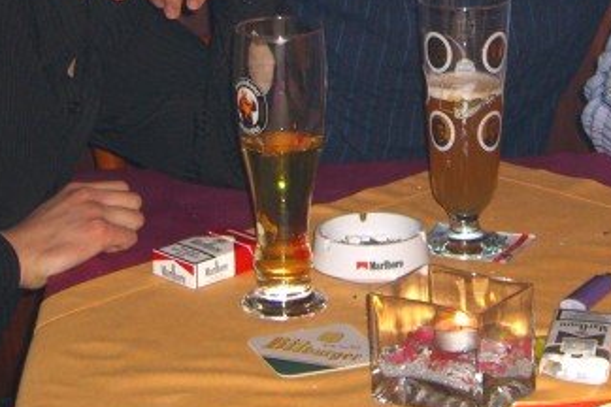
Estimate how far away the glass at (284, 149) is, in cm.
209.3
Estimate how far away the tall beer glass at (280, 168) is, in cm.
209.3
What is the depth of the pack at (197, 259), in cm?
221.1
